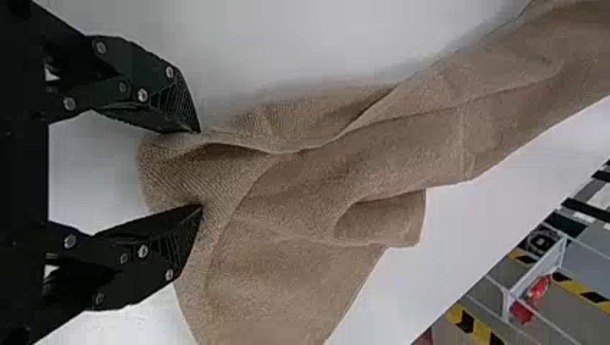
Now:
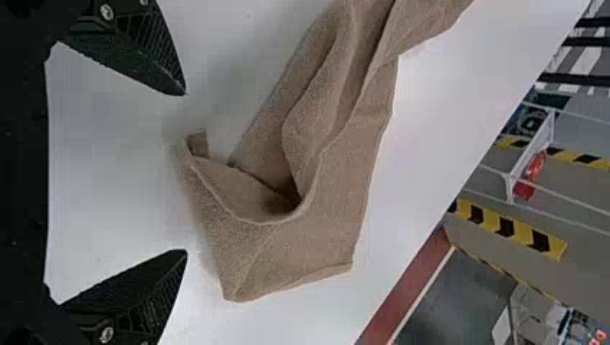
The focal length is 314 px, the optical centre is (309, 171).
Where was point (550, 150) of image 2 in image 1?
[557, 275]
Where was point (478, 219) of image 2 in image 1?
[467, 327]
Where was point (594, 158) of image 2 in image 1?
[603, 299]
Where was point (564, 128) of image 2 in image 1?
[575, 257]
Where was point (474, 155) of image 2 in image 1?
[465, 281]
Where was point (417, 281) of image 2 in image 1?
out of view
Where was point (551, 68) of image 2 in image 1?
[571, 191]
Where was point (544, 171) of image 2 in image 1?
[546, 298]
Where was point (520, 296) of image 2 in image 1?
out of view
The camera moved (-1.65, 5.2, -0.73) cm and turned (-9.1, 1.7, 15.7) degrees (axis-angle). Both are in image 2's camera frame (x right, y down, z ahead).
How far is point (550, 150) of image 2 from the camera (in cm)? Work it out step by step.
Same point in image 1: (557, 275)
Lens distortion: small
Without the rotation = (557, 275) rotated by (9.1, -1.7, -15.7) degrees = (548, 155)
Disparity in y = 155 - 150 = 5 px, too small to triangulate
Depth: about 211.0 cm
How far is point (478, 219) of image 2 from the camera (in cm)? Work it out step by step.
Same point in image 1: (467, 327)
Lens distortion: small
Without the rotation = (467, 327) rotated by (9.1, -1.7, -15.7) degrees = (475, 225)
Disparity in y = 225 - 219 = 6 px, too small to triangulate
Depth: about 209.2 cm
